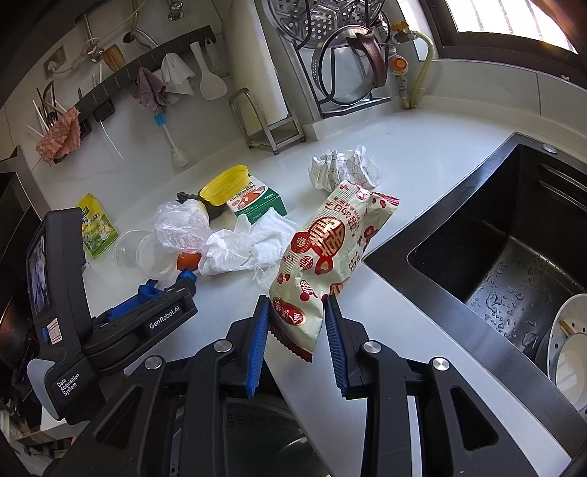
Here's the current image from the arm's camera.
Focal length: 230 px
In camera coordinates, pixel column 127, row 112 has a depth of 0.446 meters.
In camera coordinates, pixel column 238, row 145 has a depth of 0.636 meters.
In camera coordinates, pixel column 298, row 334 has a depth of 0.101 meters.
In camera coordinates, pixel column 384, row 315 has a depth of 0.125 meters.
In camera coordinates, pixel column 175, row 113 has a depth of 0.514 meters.
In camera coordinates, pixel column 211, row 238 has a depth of 0.213 meters.
